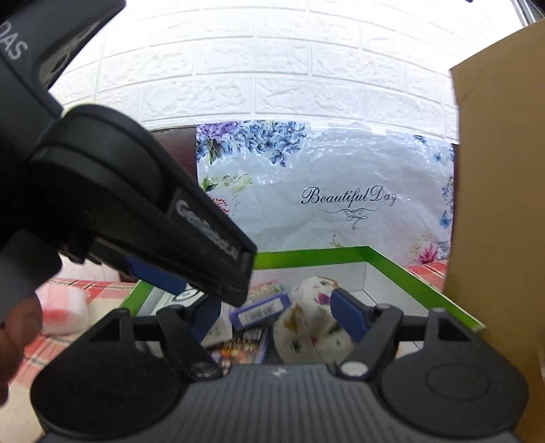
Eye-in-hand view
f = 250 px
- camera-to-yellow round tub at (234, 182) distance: Not found.
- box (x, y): (341, 254)
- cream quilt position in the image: Not visible.
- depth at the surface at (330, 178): 377 mm.
